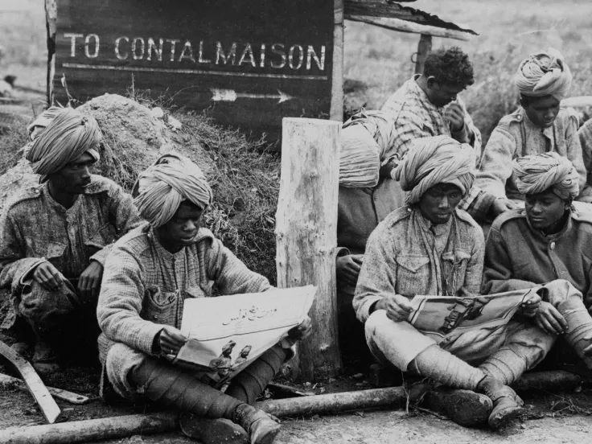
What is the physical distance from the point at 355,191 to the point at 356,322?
85 cm

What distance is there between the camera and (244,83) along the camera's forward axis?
25.0 feet

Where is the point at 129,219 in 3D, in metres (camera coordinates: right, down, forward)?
(-0.98, -0.02, 4.96)

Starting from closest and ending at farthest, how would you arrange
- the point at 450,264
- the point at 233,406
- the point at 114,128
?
the point at 233,406 → the point at 450,264 → the point at 114,128

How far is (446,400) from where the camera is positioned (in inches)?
173

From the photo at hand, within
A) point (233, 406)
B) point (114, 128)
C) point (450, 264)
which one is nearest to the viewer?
point (233, 406)

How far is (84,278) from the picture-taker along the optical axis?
457 centimetres

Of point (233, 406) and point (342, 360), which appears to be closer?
point (233, 406)

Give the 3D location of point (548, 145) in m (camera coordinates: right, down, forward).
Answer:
(1.89, -0.57, 6.32)

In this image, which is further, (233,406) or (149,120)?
(149,120)

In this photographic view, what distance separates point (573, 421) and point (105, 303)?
8.38 ft

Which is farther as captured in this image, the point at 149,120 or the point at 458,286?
the point at 149,120

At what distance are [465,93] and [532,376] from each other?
6.01 metres

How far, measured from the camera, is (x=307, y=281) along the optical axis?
5.03 metres

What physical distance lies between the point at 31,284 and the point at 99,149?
1778 mm

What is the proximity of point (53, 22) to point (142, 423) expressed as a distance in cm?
456

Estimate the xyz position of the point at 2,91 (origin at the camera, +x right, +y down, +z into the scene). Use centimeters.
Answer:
(-381, -170, 1099)

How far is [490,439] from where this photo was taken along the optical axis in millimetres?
4172

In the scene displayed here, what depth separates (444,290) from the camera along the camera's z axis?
4.86 metres

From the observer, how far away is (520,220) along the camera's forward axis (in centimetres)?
521

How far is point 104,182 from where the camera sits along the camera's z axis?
16.3 feet

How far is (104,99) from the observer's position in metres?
6.67

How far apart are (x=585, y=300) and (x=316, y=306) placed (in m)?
1.65
